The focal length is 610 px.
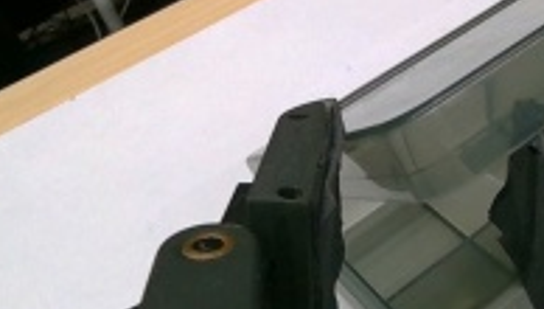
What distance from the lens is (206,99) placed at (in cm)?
32.7

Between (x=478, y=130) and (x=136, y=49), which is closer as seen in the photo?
(x=478, y=130)

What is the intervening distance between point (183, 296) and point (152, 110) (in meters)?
0.276

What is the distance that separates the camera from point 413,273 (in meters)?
0.206

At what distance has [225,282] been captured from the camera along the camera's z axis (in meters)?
0.068

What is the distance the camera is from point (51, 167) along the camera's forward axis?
1.066 feet

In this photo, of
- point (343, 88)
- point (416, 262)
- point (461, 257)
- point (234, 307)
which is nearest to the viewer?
point (234, 307)

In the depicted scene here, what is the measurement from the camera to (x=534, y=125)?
0.276 feet

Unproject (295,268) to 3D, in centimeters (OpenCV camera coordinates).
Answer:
(0.3, 1.4, 7.8)

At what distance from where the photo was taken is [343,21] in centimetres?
34.4

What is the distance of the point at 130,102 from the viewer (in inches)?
13.72

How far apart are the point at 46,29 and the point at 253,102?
181.3 centimetres

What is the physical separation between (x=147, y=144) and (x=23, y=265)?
76mm

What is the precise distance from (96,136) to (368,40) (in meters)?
0.149

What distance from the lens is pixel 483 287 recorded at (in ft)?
0.589

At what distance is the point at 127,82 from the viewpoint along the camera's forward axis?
0.364 m

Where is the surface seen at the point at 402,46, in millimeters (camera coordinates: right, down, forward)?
(68, -56, 308)

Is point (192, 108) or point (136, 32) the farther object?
point (136, 32)

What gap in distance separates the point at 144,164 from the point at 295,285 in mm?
233

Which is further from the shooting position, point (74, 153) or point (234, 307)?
point (74, 153)

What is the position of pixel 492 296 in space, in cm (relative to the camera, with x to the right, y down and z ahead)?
(7.0, 4.5, 18.5)

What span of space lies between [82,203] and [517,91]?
24.6cm

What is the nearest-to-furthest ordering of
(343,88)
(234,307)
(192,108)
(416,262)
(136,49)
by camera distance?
(234,307) → (416,262) → (343,88) → (192,108) → (136,49)
